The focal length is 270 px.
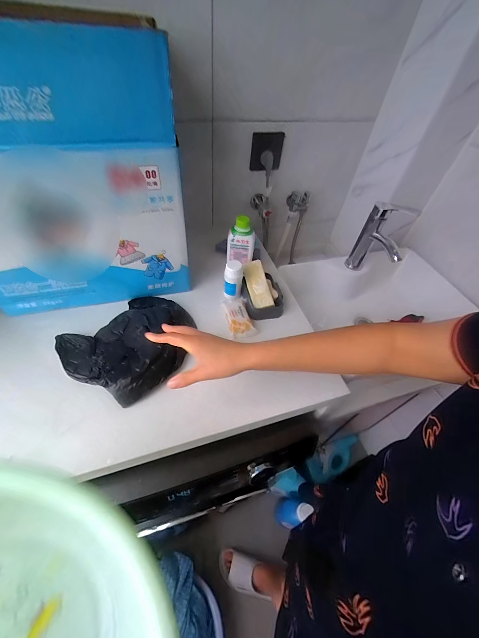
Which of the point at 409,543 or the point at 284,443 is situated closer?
the point at 409,543

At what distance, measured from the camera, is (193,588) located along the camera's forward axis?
0.84 meters

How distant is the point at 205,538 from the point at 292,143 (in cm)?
132.3

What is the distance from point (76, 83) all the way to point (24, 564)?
1.809 feet

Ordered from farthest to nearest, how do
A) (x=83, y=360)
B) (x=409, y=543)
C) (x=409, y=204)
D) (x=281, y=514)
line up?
(x=281, y=514), (x=409, y=204), (x=83, y=360), (x=409, y=543)

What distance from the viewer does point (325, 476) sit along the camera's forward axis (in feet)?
3.63

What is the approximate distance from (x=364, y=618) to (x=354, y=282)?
69.5 centimetres

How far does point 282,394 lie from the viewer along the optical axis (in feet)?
1.64

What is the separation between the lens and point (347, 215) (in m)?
0.93

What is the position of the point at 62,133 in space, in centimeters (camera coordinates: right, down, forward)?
(-24.3, -25.4, 36.7)

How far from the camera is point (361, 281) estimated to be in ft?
2.57

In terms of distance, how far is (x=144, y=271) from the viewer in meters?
0.57

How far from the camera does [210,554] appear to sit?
97.3 cm

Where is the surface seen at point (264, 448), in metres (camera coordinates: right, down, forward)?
(0.050, 0.253, 0.523)

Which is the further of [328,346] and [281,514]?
[281,514]

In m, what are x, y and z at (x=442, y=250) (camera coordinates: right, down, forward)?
(0.559, -0.187, 0.738)

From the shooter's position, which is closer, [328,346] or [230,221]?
[328,346]

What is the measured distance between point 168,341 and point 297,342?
190mm

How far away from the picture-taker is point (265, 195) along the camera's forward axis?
785mm

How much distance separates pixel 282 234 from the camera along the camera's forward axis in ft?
3.02

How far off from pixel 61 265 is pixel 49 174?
0.524 ft

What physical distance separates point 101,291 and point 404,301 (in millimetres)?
808

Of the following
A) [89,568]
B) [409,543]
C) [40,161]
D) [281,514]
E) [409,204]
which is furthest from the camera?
[281,514]
